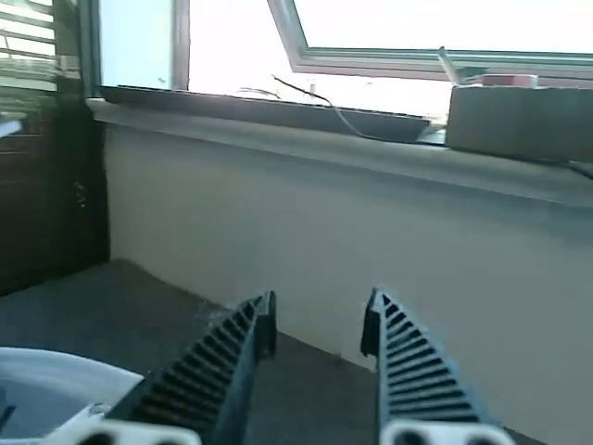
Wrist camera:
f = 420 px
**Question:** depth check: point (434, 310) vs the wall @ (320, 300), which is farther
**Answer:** the wall @ (320, 300)

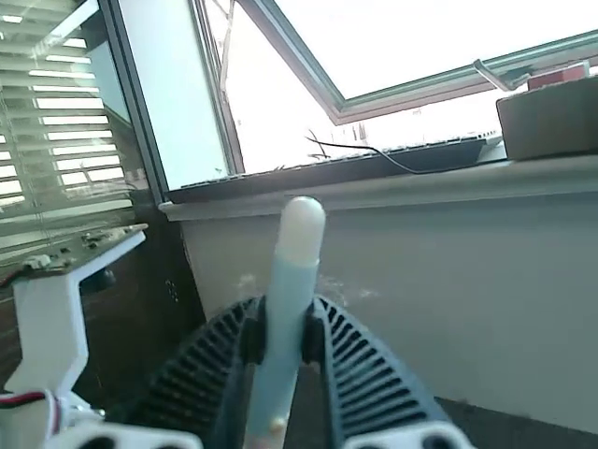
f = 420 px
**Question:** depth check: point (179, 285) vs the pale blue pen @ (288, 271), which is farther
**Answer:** point (179, 285)

